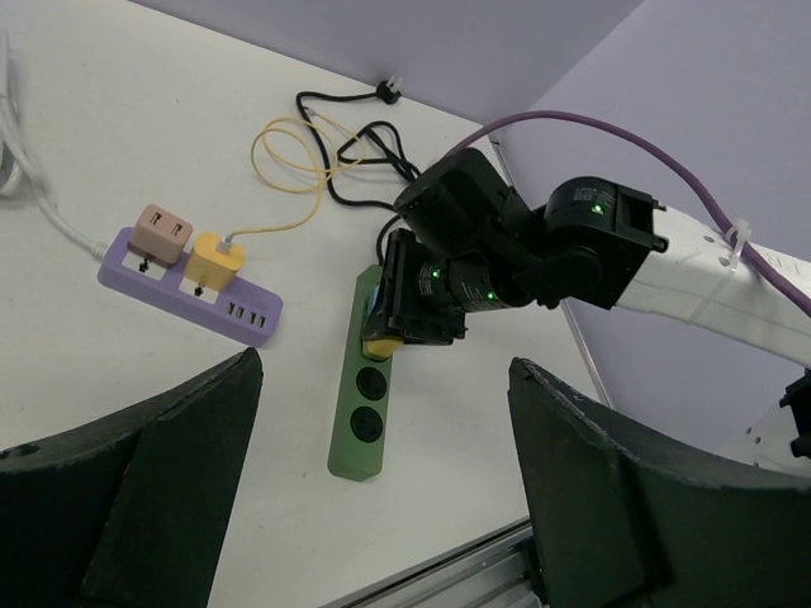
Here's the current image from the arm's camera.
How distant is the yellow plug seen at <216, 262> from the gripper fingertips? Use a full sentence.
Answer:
The straight-line distance between the gripper tips and the yellow plug seen at <216, 262> is 32.5 cm.
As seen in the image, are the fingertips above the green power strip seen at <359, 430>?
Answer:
Yes.
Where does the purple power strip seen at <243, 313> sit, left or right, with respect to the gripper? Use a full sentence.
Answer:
Measured against the claw, the purple power strip seen at <243, 313> lies left.
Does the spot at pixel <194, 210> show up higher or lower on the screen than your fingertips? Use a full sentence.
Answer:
In the photo, the spot at pixel <194, 210> appears higher than the fingertips.
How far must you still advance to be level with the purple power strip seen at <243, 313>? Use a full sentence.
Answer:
The fingertips would draw even with the purple power strip seen at <243, 313> after a forward move of 21.1 cm.
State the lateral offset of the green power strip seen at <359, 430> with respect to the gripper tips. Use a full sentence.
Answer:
With respect to the gripper tips, the lateral displacement of the green power strip seen at <359, 430> is 3.9 cm left.
